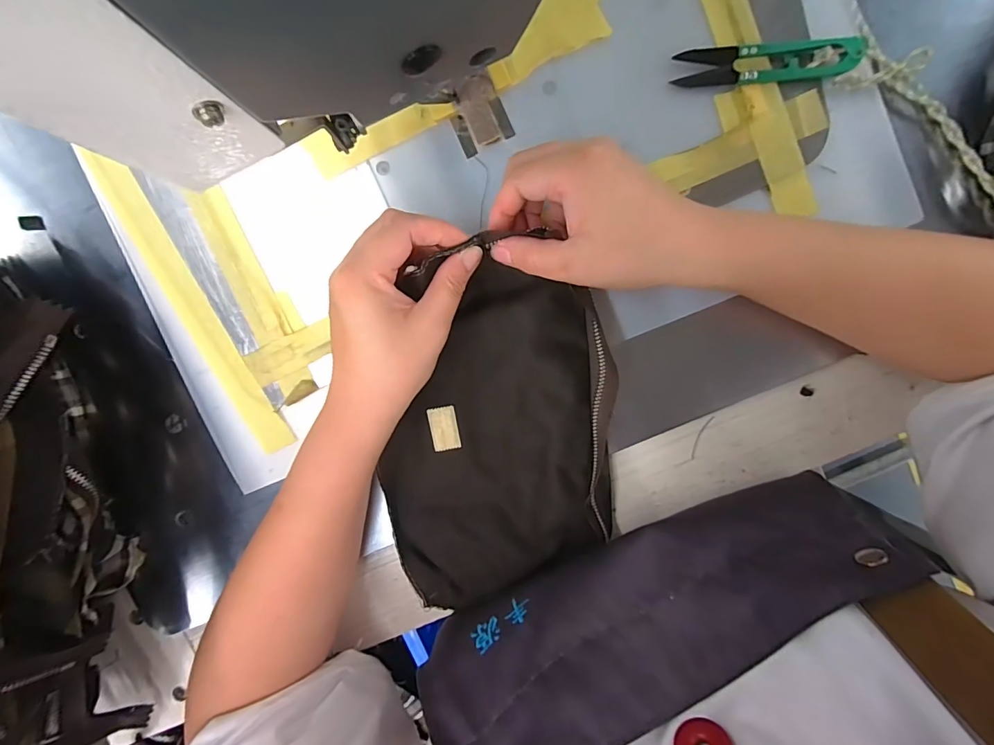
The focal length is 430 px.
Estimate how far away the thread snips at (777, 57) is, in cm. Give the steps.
Edges: (673, 60), (867, 46)
Physical size: about 11.6 cm
Size in pixels = sqrt((867 - 673)^2 + (60 - 46)^2) = 195 px
Depth = focal length * physical size / size in pixels = 430 * 11.6 / 195 = 25.6 cm
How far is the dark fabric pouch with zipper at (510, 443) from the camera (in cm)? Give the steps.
Edges: (489, 229), (476, 603)
Physical size: about 24.2 cm
Size in pixels = sqrt((489 - 476)^2 + (603 - 229)^2) = 374 px
Depth = focal length * physical size / size in pixels = 430 * 24.2 / 374 = 27.8 cm
